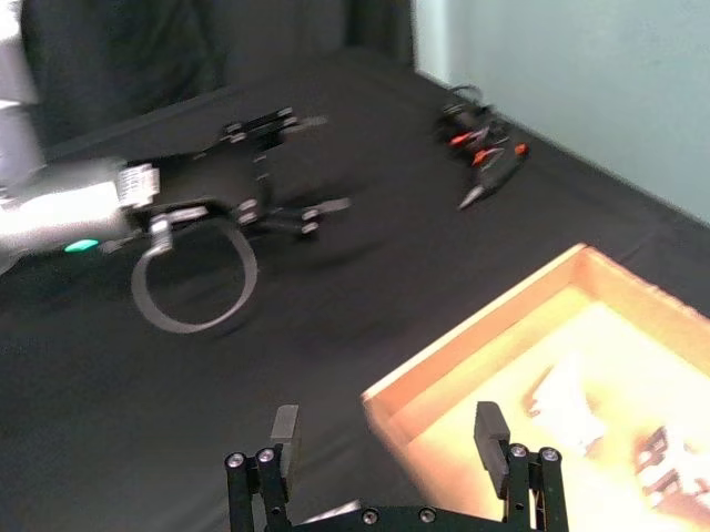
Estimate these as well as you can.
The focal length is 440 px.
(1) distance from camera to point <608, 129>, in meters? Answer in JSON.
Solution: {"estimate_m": 0.723}
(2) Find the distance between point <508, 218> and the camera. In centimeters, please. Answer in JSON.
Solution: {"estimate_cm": 41.5}
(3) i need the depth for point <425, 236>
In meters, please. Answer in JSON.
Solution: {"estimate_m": 0.412}
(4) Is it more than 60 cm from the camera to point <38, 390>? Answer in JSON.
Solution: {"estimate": false}
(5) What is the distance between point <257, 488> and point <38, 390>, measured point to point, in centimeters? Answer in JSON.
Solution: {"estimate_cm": 30.2}
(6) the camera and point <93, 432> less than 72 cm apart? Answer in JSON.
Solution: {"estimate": true}
